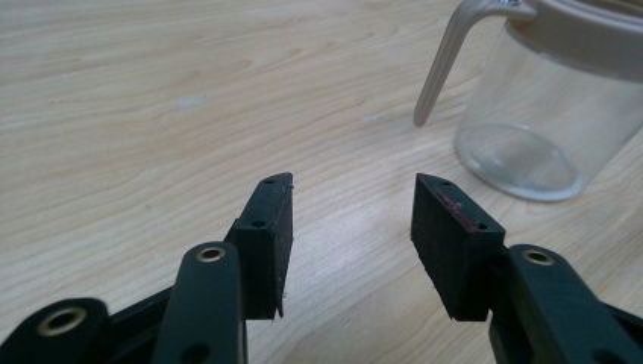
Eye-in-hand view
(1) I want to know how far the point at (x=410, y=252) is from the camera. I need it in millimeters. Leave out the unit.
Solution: 153
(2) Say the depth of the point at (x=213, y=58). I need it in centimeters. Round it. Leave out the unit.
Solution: 27
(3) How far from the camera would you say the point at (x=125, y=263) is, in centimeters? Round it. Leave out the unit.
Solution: 14
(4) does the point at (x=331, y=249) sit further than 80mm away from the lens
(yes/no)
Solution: Yes.
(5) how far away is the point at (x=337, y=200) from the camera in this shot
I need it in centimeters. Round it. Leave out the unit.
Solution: 17
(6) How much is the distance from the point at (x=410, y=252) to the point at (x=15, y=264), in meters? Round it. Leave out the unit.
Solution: 0.17
